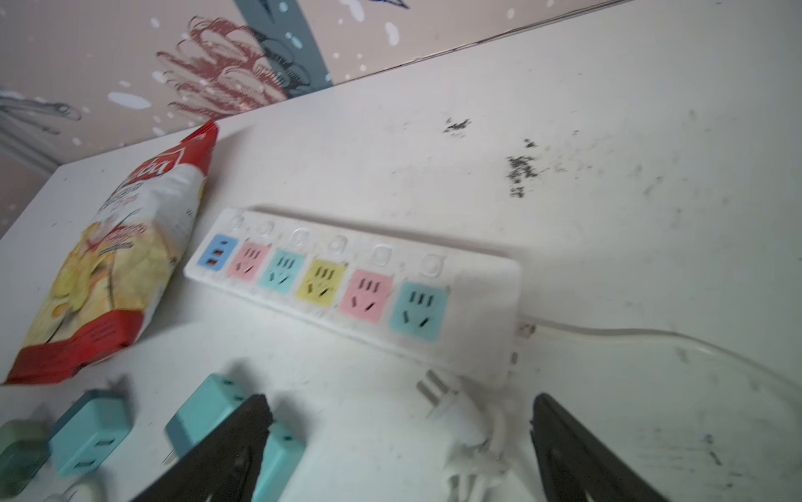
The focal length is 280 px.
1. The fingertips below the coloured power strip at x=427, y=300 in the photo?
yes
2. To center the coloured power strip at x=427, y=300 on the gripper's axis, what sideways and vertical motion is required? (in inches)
right: 0.8 in; down: 1.2 in
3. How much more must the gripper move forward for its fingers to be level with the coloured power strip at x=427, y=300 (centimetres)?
9.6 cm
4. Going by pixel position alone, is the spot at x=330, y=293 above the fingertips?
yes
